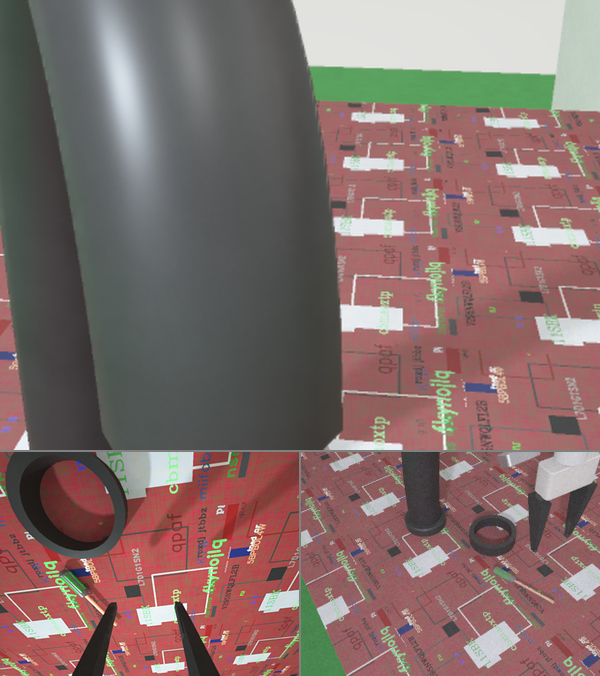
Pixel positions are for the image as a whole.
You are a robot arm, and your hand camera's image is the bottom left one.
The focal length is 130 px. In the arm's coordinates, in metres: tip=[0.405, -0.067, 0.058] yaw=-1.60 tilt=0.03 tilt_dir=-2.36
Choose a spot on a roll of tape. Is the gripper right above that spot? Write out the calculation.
Roll of tape: pixel (33, 512)
Going straight down, the gripper lands at: (145, 579)
Gap right in the picture ≈ -0.103 m
Gap up in the picture ≈ 0.092 m
Picture right, in the arm's axes = (cos(yaw), sin(yaw)) = (cos(-1.60), sin(-1.60)) = (-0.029, -1.000)
Picture up, in the arm's axes = (-sin(yaw), cos(yaw)) = (1.000, -0.029)
Move = gap right × picture right + gap up × picture up = -0.103 × (-0.029, -1.000) + 0.092 × (1.000, -0.029) = (0.095, 0.100) m
Goal = tip + move = (0.405, -0.067) + (0.095, 0.100) = (0.500, 0.033) m
Distance to move = √(0.095² + 0.100²) = 0.138 m
Lined up (within 0.02 m)? 0.138 ≥ 0.02, so no
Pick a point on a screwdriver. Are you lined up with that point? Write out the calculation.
Screwdriver: pixel (79, 587)
Going straight down, the gripper lands at: (145, 579)
Gap right in the picture ≈ -0.088 m
Gap up in the picture ≈ -0.003 m
Picture right, in the arm's axes = (cos(yaw), sin(yaw)) = (cos(-1.60), sin(-1.60)) = (-0.029, -1.000)
Picture up, in the arm's axes = (-sin(yaw), cos(yaw)) = (1.000, -0.029)
Move = gap right × picture right + gap up × picture up = -0.088 × (-0.029, -1.000) + (-0.003) × (1.000, -0.029) = (0.000, 0.088) m
Goal = tip + move = (0.405, -0.067) + (0.000, 0.088) = (0.405, 0.021) m
Distance to move = √(0.000² + 0.088²) = 0.088 m
Lined up (within 0.02 m)? 0.088 ≥ 0.02, so no
